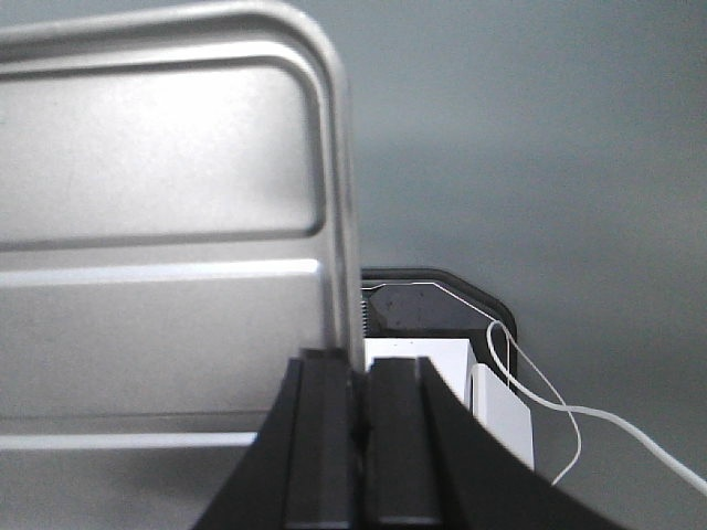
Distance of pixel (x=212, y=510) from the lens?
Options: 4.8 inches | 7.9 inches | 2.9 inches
2.9 inches
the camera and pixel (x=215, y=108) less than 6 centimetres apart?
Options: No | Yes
No
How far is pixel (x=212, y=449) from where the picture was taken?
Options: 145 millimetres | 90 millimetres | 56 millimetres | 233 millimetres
145 millimetres
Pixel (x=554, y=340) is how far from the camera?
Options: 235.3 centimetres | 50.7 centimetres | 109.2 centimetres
109.2 centimetres
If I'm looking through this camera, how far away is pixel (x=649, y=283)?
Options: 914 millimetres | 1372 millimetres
914 millimetres
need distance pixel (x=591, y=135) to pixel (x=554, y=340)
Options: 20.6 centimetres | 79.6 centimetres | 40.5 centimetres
40.5 centimetres
